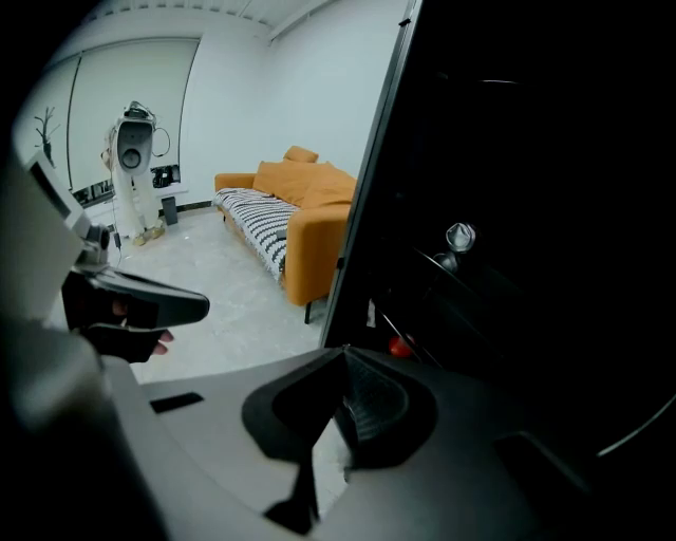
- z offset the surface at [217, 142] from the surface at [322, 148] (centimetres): 29.3
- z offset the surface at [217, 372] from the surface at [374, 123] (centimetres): 29.1
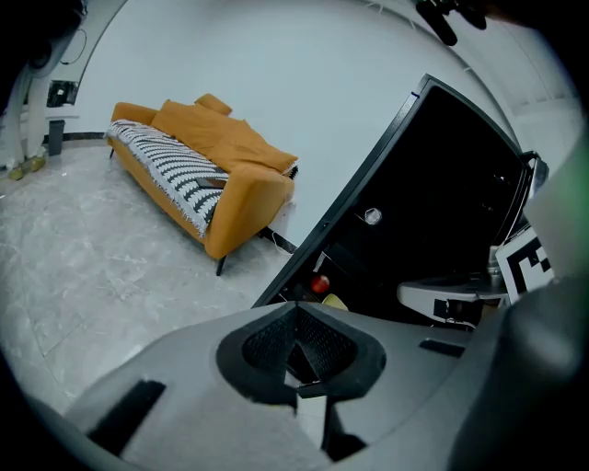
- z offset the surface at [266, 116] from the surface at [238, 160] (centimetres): 14.6
